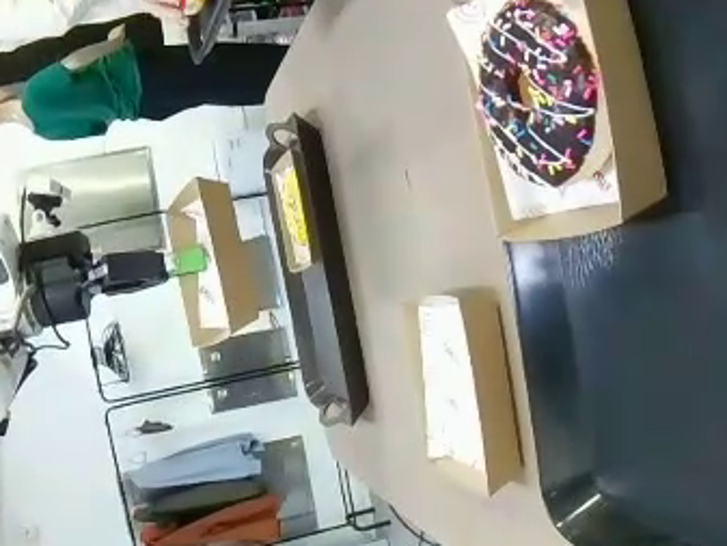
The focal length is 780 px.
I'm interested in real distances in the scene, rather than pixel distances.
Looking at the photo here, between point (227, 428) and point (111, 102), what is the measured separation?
2267 mm

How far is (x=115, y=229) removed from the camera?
13.934 ft

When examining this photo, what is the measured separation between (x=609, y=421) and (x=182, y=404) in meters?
4.178

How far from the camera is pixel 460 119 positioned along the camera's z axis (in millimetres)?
537

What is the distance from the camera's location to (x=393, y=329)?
2.577ft

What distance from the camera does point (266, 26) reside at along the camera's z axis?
3107mm

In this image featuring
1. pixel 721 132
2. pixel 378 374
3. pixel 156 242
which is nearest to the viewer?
pixel 721 132

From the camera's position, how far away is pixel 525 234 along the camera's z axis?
398 mm

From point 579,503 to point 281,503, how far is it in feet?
13.854

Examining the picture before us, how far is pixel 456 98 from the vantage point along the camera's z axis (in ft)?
1.759

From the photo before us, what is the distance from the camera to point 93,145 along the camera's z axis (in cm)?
422.8

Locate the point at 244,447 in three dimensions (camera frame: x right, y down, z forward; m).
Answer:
(-0.680, 1.000, 4.382)

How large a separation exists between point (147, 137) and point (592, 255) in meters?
4.176

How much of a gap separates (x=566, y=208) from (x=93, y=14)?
211.5 centimetres

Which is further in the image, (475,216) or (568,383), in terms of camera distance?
(475,216)

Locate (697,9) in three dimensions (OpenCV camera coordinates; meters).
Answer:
(0.136, -0.110, 0.290)

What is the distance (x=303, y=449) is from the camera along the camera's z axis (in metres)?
4.483

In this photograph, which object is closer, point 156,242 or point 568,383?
point 568,383

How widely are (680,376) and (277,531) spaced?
14.251 feet

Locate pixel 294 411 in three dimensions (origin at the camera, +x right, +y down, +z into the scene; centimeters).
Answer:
(-40.0, 80.1, 449.2)

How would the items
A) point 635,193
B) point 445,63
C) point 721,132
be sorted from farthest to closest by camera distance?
point 445,63 > point 635,193 > point 721,132

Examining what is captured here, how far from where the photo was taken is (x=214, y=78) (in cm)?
289.2

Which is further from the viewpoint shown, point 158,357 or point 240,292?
point 158,357
